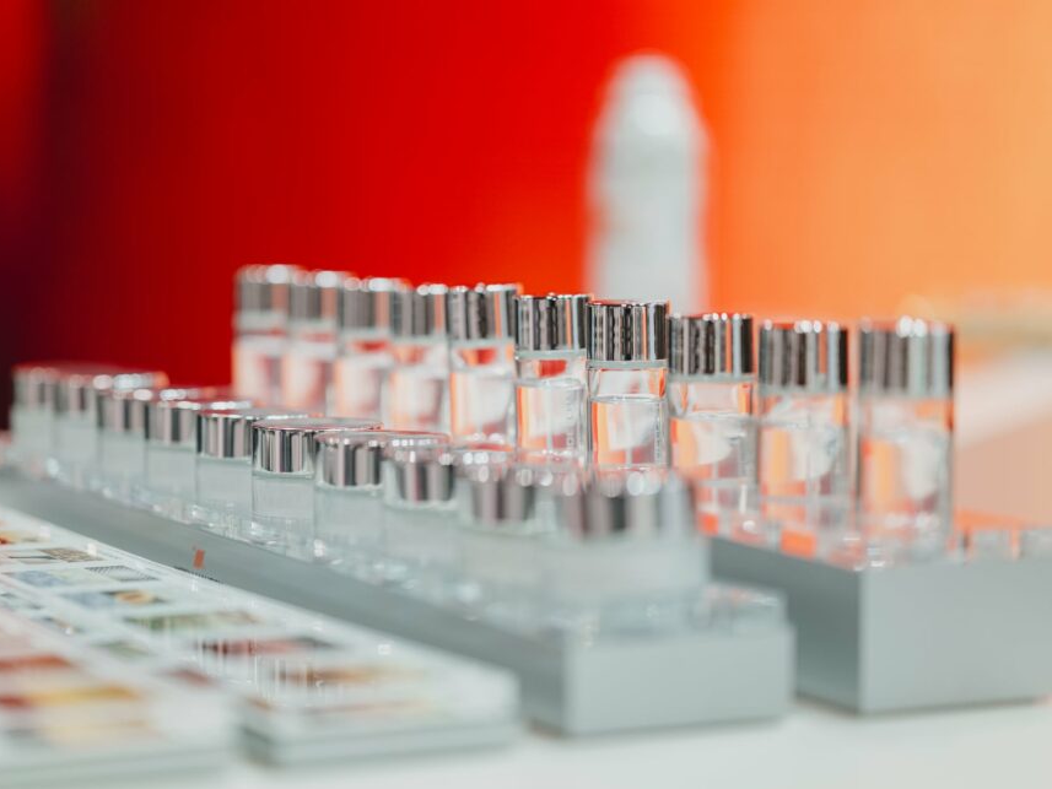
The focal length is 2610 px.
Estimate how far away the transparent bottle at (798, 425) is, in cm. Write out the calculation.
Endpoints: (805, 320), (803, 530)
Physical size ~ 7.7 cm
Apparent size = sqrt((805 - 803)**2 + (530 - 320)**2) = 210 px
Distance from the camera = focal length * physical size / apparent size = 2610 * 7.7 / 210 = 95.7 cm
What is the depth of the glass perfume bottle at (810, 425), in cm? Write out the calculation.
Endpoints: (805, 320), (803, 530)
Physical size ~ 7.7 cm
Apparent size = sqrt((805 - 803)**2 + (530 - 320)**2) = 210 px
Distance from the camera = focal length * physical size / apparent size = 2610 * 7.7 / 210 = 95.7 cm
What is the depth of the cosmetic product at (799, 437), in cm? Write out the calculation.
Endpoints: (804, 320), (804, 529)
Physical size ~ 7.7 cm
Apparent size = 529 - 320 = 209 px
Distance from the camera = focal length * physical size / apparent size = 2610 * 7.7 / 209 = 96.2 cm
